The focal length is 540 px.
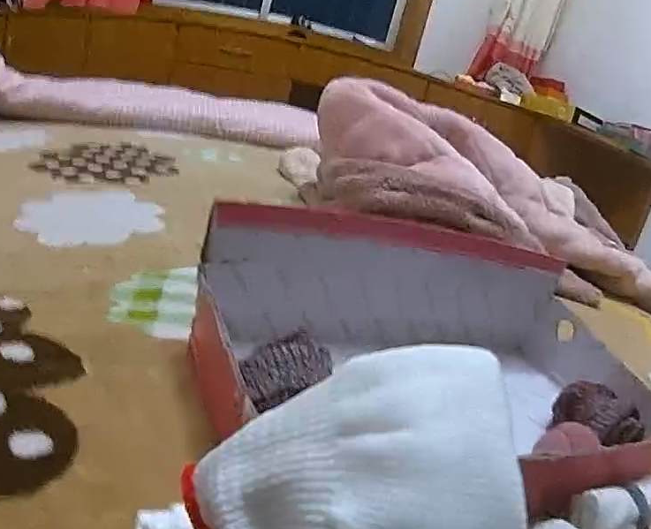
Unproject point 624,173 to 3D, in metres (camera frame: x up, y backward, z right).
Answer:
(0.474, -2.097, 1.281)

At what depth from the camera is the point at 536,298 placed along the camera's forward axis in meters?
0.390

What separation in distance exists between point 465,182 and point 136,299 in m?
0.395

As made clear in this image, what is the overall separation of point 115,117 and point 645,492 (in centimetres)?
108.9

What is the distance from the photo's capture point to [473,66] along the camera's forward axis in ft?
8.875

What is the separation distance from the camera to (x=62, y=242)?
1.468ft

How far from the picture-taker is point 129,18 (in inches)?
82.23

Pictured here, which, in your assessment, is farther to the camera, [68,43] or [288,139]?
[68,43]

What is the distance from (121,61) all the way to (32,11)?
0.497 meters

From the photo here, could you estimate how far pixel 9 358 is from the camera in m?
0.267

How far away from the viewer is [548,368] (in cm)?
40.9

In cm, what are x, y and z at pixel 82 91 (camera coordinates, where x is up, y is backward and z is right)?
(42.3, -110.1, -52.6)

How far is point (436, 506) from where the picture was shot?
0.242 ft

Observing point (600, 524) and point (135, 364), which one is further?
point (135, 364)

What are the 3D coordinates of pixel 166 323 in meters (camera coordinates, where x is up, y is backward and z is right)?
(-0.036, -0.340, -0.103)

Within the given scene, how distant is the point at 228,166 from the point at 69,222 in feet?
1.265

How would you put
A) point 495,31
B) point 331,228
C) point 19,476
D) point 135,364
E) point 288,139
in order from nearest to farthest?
point 19,476 → point 135,364 → point 331,228 → point 288,139 → point 495,31

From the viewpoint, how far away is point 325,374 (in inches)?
9.38

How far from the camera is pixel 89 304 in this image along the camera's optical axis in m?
0.348

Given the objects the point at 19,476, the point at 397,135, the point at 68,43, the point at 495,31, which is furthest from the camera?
the point at 495,31

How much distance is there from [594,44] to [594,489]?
9.427 ft

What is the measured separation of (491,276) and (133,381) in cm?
24.8

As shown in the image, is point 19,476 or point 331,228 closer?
point 19,476
